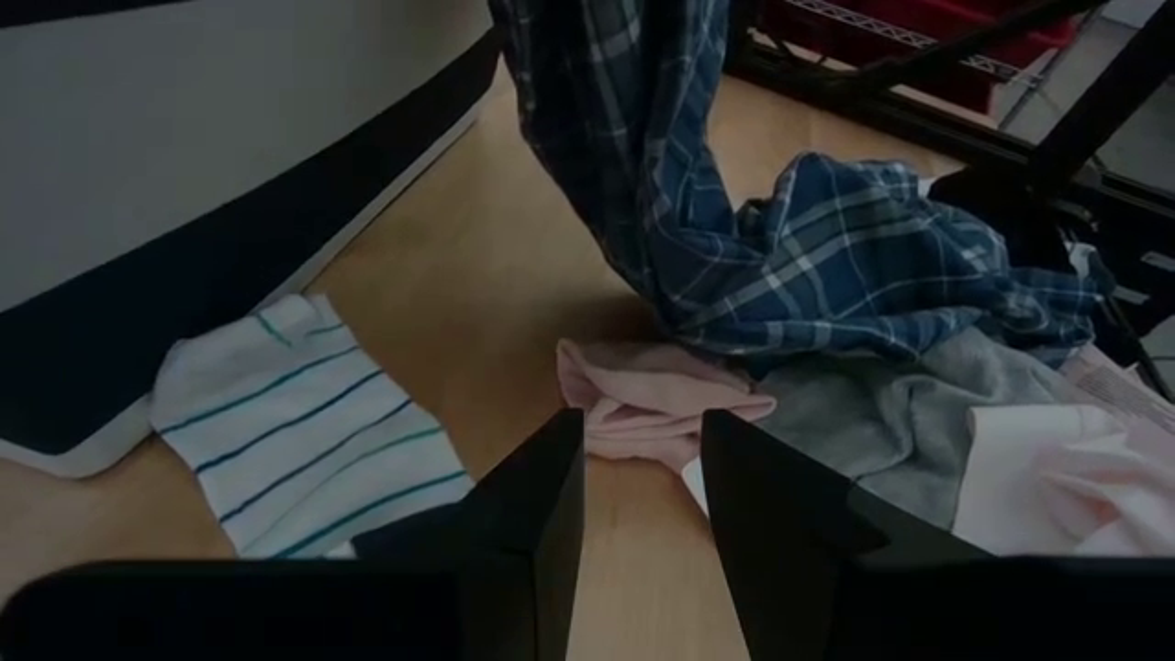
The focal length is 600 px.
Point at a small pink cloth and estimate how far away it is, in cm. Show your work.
Location: (650, 395)
Endpoints: (649, 457), (672, 346)
Apparent span = √((672 − 649)² + (457 − 346)²) = 113 px
Physical span ≈ 5.2 cm
Depth = focal length × physical span ÷ apparent span = 600 × 5.2 ÷ 113 = 27.6 cm
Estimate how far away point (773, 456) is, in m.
0.084
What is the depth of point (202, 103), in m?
0.155
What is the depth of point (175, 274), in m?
0.183
